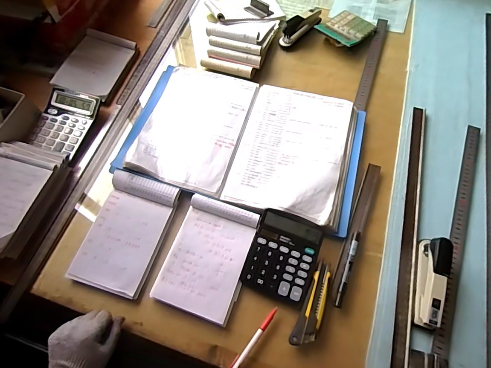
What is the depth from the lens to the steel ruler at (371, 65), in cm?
77.8
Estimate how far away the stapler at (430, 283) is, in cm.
51.4
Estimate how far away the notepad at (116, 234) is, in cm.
58.2
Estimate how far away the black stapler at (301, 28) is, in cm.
81.0
